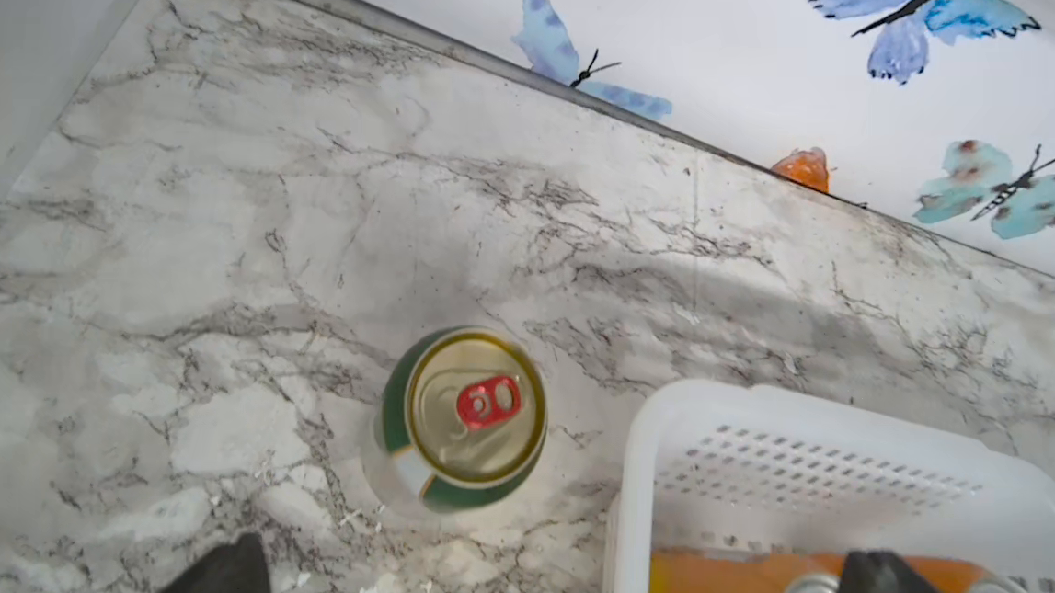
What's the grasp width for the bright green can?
61 millimeters
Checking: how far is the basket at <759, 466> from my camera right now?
311 millimeters
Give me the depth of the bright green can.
223 millimeters
